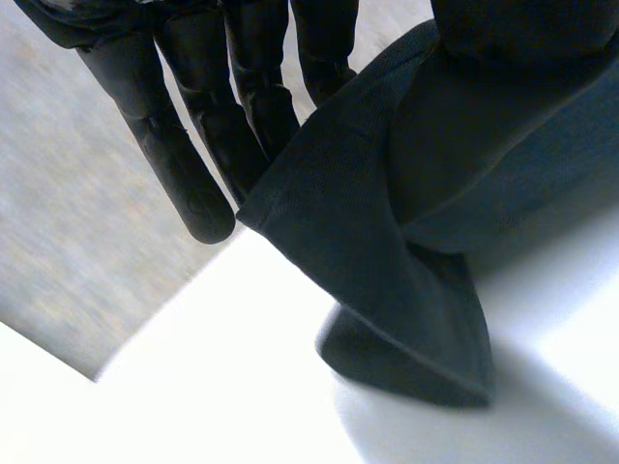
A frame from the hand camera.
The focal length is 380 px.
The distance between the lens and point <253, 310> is 419 mm.
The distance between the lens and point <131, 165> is 600 mm.
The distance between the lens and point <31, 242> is 576 mm.
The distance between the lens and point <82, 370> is 631 mm.
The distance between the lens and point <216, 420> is 318 mm.
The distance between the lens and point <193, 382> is 393 mm.
